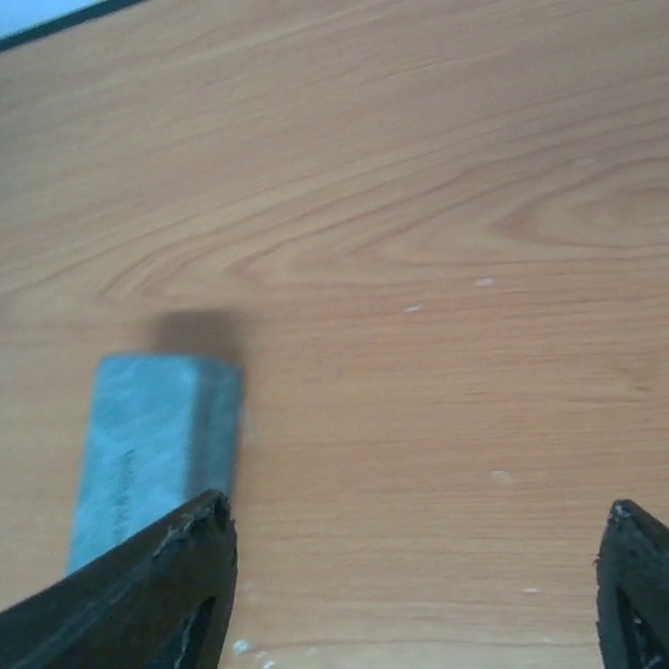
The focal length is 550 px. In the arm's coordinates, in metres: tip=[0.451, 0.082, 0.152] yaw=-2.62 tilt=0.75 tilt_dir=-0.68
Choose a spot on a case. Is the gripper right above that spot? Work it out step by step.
Case: pixel (149, 439)
Spot straight below the gripper: (533, 474)
Offset right in the image ≈ -0.170 m
Offset up in the image ≈ 0.016 m
Image right, in the arm's axes = (cos(yaw), sin(yaw)) = (cos(-2.62), sin(-2.62)) = (-0.867, -0.498)
Image up, in the arm's axes = (-sin(yaw), cos(yaw)) = (0.498, -0.867)
Move = offset right * image right + offset up * image up = -0.170 * (-0.867, -0.498) + 0.016 * (0.498, -0.867) = (0.155, 0.071) m
Target = tip + move = (0.451, 0.082) + (0.155, 0.071) = (0.606, 0.153) m
Distance to move = sqrt(0.155^2 + 0.071^2) = 0.170 m
Lined up (within 0.02 m)? 0.170 >= 0.02, so no
